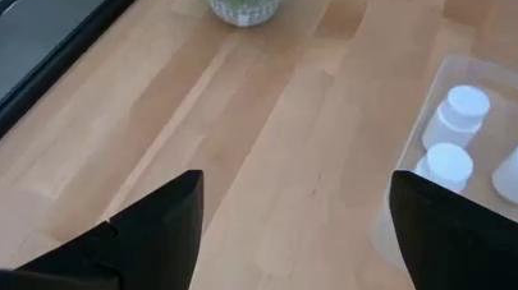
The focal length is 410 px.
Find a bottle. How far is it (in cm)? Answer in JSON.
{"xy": [457, 119], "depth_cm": 37.8}
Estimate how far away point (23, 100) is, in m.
0.46
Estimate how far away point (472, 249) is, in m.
0.07
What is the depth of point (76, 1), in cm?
204.8
